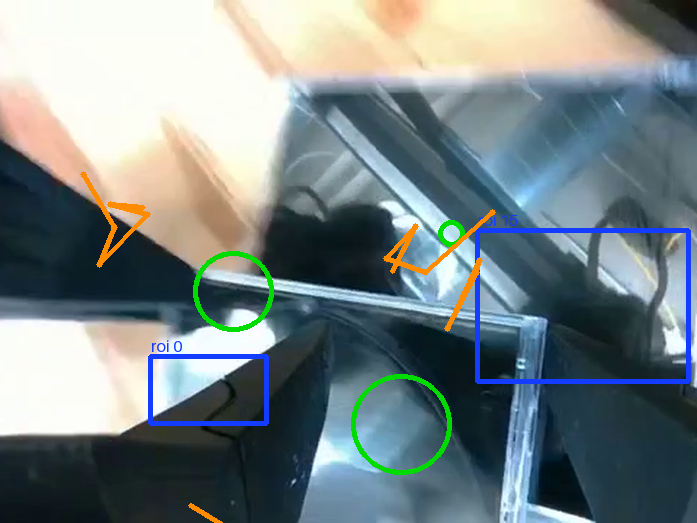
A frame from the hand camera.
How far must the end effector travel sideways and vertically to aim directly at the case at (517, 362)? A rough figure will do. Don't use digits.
two centimetres right; one centimetre down
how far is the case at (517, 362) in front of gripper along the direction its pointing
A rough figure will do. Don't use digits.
one centimetre
